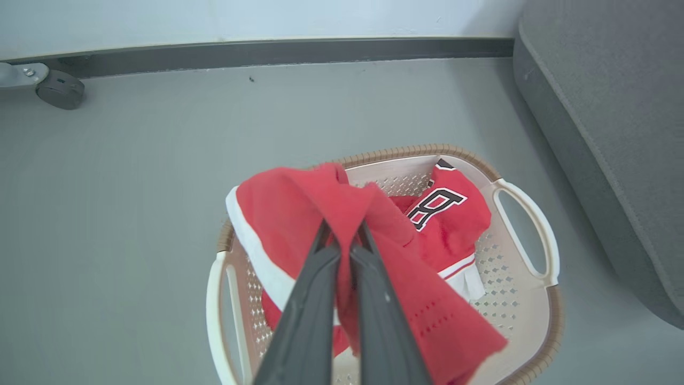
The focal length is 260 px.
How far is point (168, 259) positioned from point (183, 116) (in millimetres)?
241

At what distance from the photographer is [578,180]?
1.268ft

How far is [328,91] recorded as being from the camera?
1.572 feet

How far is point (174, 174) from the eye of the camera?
0.396 metres

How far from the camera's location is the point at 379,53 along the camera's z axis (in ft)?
1.647

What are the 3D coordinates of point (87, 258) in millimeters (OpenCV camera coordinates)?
(-360, 76, 343)

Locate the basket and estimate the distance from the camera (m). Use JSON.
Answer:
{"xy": [526, 235], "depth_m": 0.431}

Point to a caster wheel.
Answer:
(59, 92)

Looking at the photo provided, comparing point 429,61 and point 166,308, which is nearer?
point 166,308

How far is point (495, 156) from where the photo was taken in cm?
47.2

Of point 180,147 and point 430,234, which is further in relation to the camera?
point 180,147

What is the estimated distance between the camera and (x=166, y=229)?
0.368m

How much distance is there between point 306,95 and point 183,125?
0.218m

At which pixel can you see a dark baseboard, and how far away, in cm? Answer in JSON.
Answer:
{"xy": [267, 50], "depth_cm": 45.8}

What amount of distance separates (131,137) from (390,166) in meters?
0.423

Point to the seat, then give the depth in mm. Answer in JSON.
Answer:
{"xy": [615, 134], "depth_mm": 319}

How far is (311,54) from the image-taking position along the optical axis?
1.575 ft

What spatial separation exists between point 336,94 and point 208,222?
12.35 inches

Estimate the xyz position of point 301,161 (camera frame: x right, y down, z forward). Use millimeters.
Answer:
(-70, -70, 427)

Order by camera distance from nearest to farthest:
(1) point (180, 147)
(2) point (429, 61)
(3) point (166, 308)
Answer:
(3) point (166, 308)
(1) point (180, 147)
(2) point (429, 61)

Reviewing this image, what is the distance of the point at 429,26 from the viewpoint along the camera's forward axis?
472mm
